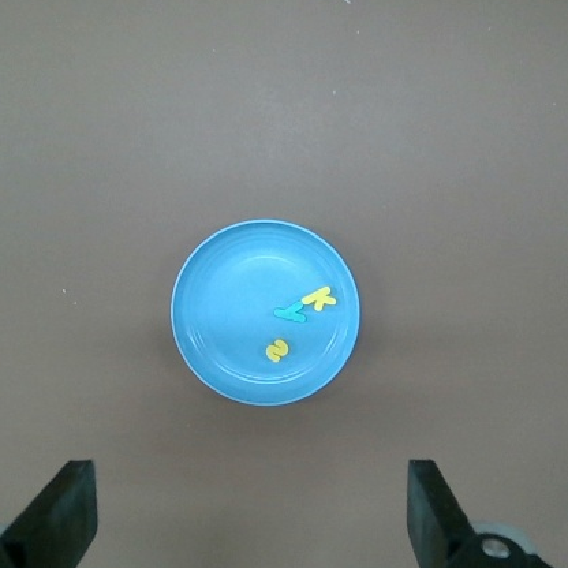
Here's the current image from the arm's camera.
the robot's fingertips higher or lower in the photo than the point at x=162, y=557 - higher
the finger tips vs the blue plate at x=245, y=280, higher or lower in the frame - lower
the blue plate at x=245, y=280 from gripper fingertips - 40.9 cm
